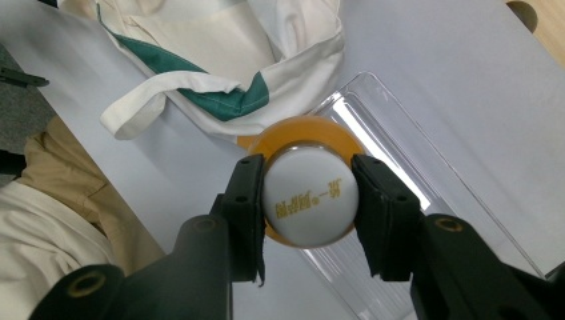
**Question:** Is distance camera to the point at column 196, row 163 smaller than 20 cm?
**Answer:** No

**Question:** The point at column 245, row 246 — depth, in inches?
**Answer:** 3.0 in

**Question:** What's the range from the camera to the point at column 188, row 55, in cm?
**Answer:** 34.4 cm

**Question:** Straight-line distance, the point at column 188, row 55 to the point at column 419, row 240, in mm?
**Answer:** 341 mm

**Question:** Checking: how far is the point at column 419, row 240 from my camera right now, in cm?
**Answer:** 7.2 cm

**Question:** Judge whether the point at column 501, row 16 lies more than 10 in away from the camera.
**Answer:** Yes

